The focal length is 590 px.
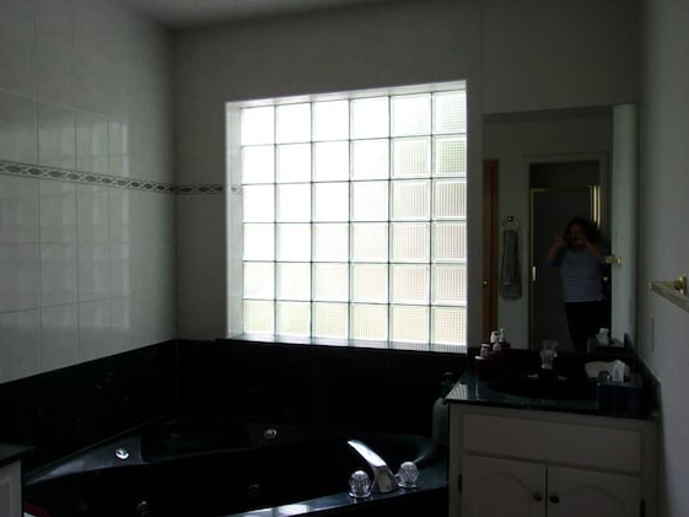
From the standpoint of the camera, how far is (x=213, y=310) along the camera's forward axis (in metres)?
3.06

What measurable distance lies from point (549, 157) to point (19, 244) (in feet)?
7.12

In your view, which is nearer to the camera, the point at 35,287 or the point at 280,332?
the point at 35,287

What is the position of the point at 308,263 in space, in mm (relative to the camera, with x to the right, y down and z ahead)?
(-187, 26, 3056)

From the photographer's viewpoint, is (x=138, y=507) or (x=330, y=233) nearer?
(x=138, y=507)

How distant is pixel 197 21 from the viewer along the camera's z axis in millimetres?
2942

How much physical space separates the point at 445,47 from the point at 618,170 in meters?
0.92

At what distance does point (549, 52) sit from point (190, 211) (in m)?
1.89

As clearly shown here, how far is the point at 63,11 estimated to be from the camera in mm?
2383

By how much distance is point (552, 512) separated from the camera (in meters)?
2.08

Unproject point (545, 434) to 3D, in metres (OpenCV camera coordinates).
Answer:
(0.71, 0.62, 2.08)

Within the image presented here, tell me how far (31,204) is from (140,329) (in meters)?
0.87

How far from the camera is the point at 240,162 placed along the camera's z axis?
3.15 metres

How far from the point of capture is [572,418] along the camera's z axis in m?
2.05

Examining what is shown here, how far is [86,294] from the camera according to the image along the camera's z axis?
2494mm

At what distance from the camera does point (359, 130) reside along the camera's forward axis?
2.96 metres

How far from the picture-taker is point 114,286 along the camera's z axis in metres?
2.67

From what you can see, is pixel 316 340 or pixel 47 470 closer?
pixel 47 470

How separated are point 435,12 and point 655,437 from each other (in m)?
1.95

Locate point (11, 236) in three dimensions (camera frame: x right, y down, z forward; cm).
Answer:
(-123, -8, 213)

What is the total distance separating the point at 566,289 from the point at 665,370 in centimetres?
80
